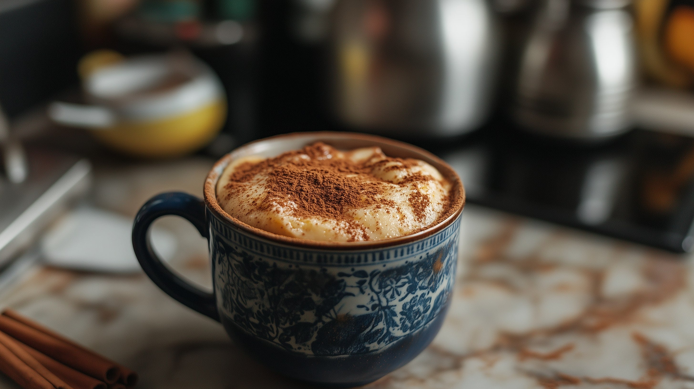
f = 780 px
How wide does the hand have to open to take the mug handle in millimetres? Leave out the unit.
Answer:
28
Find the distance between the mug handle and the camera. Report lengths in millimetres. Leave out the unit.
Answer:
301
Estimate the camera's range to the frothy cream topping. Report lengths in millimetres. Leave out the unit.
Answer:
284
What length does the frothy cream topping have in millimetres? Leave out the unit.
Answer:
84
